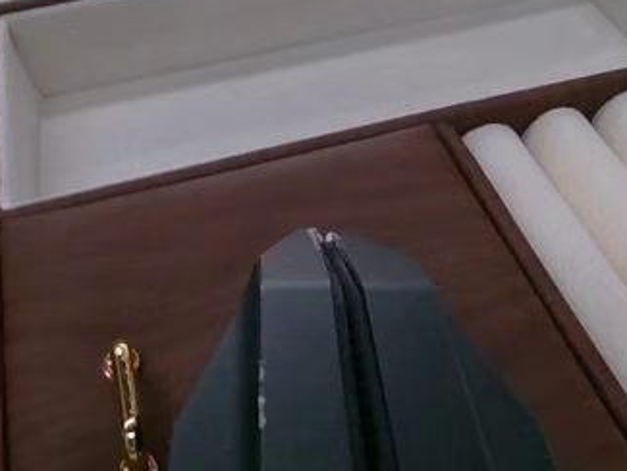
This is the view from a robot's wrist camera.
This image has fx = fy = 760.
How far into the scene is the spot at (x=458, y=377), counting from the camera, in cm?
About 7.0 centimetres from the camera.
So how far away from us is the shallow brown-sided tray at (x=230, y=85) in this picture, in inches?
It's roughly 7.1 inches from the lens.
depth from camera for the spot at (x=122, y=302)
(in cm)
Around 11.6 centimetres.
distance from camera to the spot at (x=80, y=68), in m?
0.173 metres from the camera.
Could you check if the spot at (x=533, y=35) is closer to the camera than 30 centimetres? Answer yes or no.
yes
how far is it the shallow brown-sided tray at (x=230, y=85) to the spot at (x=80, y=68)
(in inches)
Close to 1.4 inches.
